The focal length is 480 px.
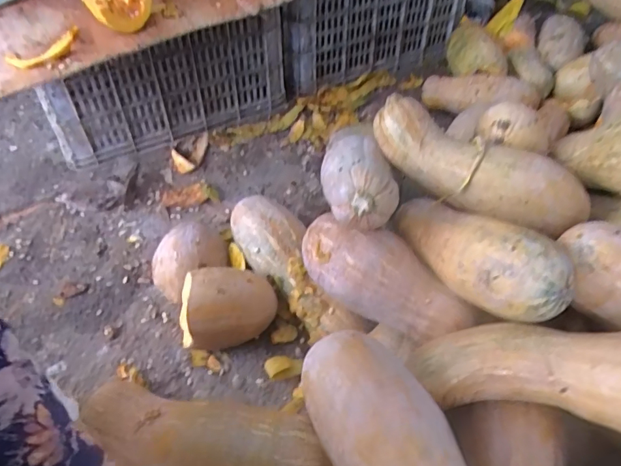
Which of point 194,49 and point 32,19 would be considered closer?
point 32,19

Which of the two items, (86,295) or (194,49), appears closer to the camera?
(86,295)

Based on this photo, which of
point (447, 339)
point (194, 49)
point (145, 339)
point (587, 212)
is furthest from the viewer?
point (194, 49)

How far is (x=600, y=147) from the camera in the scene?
27.37 inches

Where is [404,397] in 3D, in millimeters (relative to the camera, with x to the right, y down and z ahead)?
(93, 163, 480)

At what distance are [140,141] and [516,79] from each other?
33.51 inches

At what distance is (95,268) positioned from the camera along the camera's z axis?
889 mm

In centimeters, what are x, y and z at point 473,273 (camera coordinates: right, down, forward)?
(19.8, 4.9, 58.6)

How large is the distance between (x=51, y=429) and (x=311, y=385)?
0.253 m

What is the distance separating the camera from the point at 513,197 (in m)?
0.674

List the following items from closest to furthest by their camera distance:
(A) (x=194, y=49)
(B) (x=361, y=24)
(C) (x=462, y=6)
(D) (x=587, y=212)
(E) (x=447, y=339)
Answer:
1. (E) (x=447, y=339)
2. (D) (x=587, y=212)
3. (A) (x=194, y=49)
4. (B) (x=361, y=24)
5. (C) (x=462, y=6)

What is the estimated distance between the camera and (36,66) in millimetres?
746

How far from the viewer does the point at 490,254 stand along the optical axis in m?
0.571

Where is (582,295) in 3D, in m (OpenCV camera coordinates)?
(0.329, 0.075, 0.584)

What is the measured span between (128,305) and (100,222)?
0.211 m

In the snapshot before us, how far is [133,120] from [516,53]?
0.894 metres

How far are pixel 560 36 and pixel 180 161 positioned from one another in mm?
971

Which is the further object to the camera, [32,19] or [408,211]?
[32,19]

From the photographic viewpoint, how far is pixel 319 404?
516mm

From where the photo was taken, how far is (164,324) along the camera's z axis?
2.714ft

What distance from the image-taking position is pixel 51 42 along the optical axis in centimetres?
79.6

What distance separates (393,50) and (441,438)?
3.286 ft

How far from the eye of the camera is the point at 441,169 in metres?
0.703
